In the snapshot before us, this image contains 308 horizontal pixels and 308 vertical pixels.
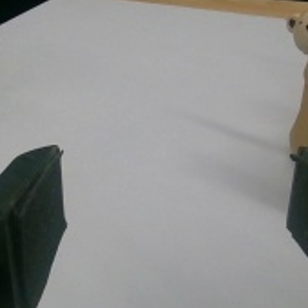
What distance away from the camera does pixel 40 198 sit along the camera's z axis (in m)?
0.083

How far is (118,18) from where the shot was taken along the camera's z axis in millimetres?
528

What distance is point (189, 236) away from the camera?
0.232 meters

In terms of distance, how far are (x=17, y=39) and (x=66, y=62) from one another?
131 millimetres

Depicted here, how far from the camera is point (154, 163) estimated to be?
288 millimetres

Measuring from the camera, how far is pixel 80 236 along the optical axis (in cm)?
24.6

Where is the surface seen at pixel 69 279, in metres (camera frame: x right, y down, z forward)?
(-0.048, 0.072, 0.223)

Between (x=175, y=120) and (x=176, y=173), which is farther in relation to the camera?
(x=175, y=120)

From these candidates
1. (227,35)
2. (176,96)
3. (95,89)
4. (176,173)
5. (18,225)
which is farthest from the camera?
(227,35)

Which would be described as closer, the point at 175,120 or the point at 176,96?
the point at 175,120

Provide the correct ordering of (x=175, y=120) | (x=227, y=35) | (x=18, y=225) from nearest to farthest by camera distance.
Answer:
(x=18, y=225), (x=175, y=120), (x=227, y=35)

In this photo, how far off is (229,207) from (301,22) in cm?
11.2

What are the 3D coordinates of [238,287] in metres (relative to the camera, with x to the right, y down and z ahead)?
(0.043, 0.068, 0.201)

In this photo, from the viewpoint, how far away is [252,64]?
374mm

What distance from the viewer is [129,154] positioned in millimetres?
301

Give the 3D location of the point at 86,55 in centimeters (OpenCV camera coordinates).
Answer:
(-7.9, -11.5, 45.8)

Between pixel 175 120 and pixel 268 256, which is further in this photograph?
pixel 175 120

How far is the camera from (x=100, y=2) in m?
0.593

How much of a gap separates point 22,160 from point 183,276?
0.144m

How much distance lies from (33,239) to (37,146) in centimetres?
26.7

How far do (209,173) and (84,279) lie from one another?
0.108 metres

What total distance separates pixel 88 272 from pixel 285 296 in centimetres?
10.7

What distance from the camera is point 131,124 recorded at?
0.334m
